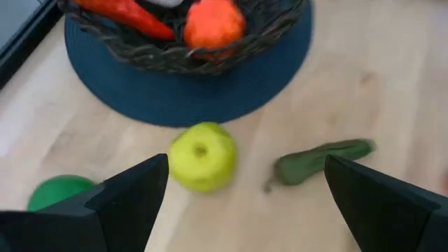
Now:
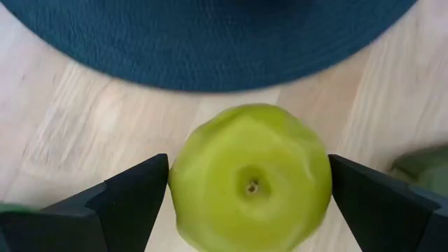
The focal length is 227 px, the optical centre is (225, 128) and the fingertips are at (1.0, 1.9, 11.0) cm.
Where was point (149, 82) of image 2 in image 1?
[153, 122]
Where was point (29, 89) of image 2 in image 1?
[89, 124]
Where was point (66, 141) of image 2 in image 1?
[105, 151]
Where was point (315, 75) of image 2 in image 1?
[236, 119]
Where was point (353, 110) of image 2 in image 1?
[256, 137]
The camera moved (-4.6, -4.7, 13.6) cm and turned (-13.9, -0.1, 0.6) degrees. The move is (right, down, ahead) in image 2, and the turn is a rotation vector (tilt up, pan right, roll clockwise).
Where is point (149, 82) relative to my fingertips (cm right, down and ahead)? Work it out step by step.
Match in image 1: (153, 122)
Lens distortion: small
Without the rotation = (153, 122) rotated by (13.9, 0.1, -0.6) degrees = (150, 66)
Parallax in y = 66 - 82 = -16 px
Pixels from centre = 66 - 128 = -62 px
Depth = (focal length × move down - pixels from centre × move ahead) / parallax = (227 × (-4.7) - (-62) × 13.6) / (-16) = (-1066.9 - (-843.2)) / (-16) = -223.7 / (-16) = 14.0 cm
Right of the camera = (x - centre x) × depth / focal length = (149 - 225) × 14.0 / 227 = -4.7 cm
Down from the camera = (y - centre y) × depth / focal length = (82 - 128) × 14.0 / 227 = -2.8 cm
Offset = (right, down, depth) - fingertips = (-4.7, -2.8, 14.0) - (1.0, 1.9, 11.0) = (-5.7, -4.7, 3.0) cm
Between the fingers? no
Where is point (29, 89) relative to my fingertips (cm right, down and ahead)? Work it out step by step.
Match in image 1: (89, 124)
Lens distortion: small
Without the rotation = (89, 124) rotated by (13.9, 0.1, -0.6) degrees = (85, 69)
Parallax in x = 85 - 29 = 56 px
Pixels from centre = 85 - 225 = -140 px
Depth = (focal length × move right - pixels from centre × move ahead) / parallax = (227 × (-4.6) - (-140) × 13.6) / 56 = (-1044.2 - (-1904)) / 56 = 859.8 / 56 = 15.4 cm
Right of the camera ≈ -13.5 cm
Down from the camera ≈ -2.6 cm
Offset = (right, down, depth) - fingertips = (-13.5, -2.6, 15.4) - (1.0, 1.9, 11.0) = (-14.5, -4.5, 4.4) cm
Between the fingers? no
